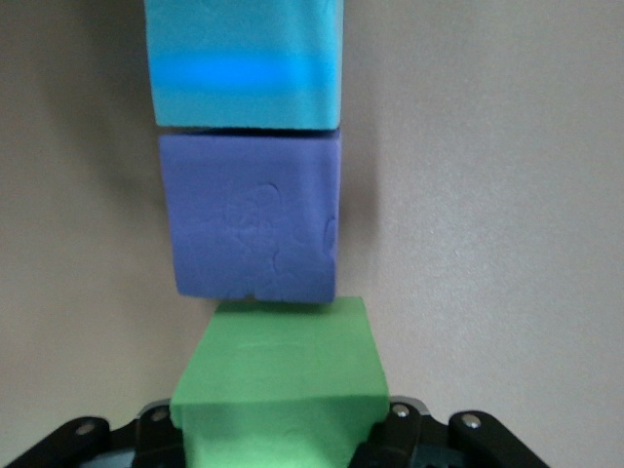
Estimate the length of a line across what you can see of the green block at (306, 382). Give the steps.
Real size ≈ 6.1 cm
Endpoints: (178, 382), (386, 382)
Size in pixels = 386 − 178 = 208 px
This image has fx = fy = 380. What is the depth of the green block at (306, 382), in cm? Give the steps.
Depth = focal length × real size / size in pixels = 380 × 6.1 / 208 = 11.1 cm
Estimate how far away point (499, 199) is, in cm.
17.6
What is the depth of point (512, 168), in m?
0.171
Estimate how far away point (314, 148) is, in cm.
12.0
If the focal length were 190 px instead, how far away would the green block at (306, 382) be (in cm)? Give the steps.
Depth = focal length × real size / size in pixels = 190 × 6.1 / 208 = 5.6 cm
